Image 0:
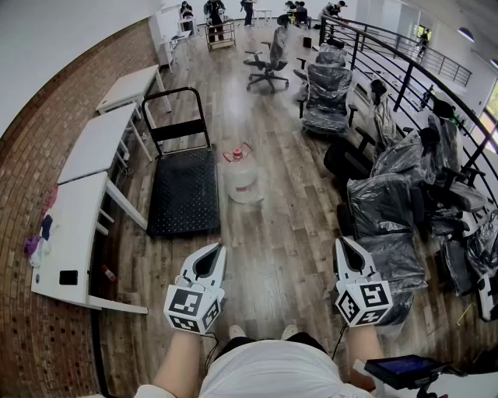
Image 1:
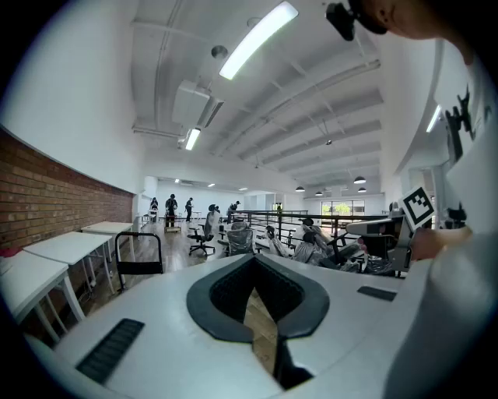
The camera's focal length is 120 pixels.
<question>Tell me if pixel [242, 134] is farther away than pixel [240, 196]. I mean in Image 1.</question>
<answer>no</answer>
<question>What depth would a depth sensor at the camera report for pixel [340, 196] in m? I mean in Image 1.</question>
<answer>5.28 metres</answer>
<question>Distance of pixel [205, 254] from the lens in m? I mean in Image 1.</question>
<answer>2.48 metres</answer>
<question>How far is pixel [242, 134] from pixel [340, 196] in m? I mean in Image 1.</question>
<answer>5.62 metres</answer>
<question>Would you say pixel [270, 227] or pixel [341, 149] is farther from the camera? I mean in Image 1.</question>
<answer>pixel [341, 149]</answer>
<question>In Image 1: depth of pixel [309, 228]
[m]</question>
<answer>1.68 metres</answer>
